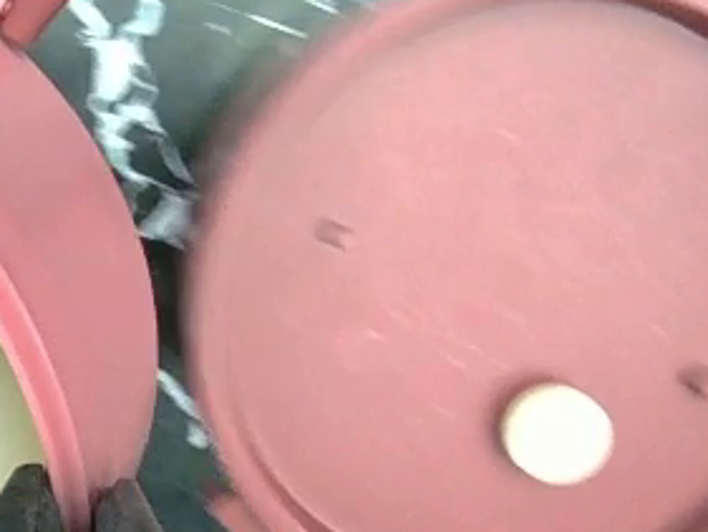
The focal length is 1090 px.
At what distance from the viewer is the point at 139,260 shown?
0.172 meters

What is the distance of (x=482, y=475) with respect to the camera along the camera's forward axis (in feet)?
0.842

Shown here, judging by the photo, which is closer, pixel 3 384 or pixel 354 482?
pixel 3 384

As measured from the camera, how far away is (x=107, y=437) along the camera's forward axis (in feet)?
0.446

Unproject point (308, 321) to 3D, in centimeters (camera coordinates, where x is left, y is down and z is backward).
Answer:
(1.1, 1.2, -24.2)

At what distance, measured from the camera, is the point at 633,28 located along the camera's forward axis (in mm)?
240

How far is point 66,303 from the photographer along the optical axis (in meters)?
0.133

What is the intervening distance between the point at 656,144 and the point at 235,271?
0.090 metres

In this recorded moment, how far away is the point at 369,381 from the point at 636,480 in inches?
2.60

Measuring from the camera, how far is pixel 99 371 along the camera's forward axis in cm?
13.9

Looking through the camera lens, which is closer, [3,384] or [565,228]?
[3,384]

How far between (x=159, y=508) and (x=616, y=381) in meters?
0.151

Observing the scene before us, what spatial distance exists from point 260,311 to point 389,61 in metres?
0.058

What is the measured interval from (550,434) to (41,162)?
0.468 ft

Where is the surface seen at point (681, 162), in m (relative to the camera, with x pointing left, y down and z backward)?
(-0.065, -0.021, -0.250)

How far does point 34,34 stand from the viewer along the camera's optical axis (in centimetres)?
16.4

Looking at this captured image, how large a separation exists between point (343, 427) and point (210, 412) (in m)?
0.031

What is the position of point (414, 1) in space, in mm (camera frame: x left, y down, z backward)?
(-10, -51, -223)

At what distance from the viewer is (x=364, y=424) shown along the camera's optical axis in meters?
0.249

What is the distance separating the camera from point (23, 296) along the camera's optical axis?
0.120 m
